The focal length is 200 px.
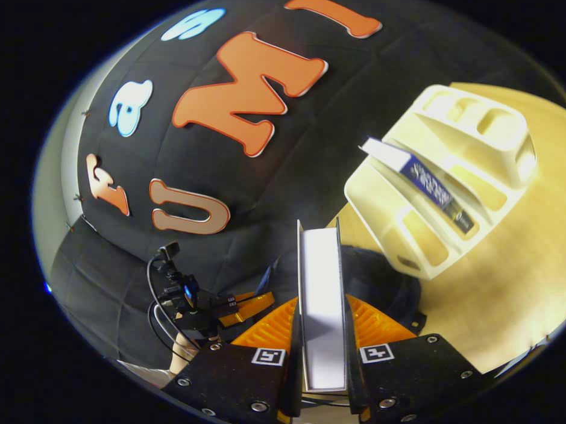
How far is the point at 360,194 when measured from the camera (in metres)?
0.380

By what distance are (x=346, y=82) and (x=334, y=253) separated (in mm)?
509

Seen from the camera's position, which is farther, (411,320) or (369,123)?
(369,123)

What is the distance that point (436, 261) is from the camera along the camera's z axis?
274 millimetres

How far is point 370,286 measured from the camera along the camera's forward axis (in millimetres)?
320

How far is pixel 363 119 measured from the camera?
18.11 inches

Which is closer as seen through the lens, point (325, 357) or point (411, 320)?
point (325, 357)

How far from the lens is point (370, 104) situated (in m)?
0.426

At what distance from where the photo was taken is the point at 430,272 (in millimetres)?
276

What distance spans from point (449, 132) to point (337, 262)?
343mm

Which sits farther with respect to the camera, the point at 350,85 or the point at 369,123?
the point at 369,123

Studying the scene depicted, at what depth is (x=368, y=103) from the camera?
42.4 centimetres

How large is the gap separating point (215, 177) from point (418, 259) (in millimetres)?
574

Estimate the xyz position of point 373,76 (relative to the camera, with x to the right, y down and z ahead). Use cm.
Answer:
(22.7, -43.6, 36.4)

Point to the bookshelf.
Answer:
(440, 179)

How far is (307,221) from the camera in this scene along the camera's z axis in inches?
27.99

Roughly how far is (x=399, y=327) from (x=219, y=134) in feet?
1.778

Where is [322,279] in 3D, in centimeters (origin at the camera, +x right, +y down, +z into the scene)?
(2.7, 5.4, 12.7)
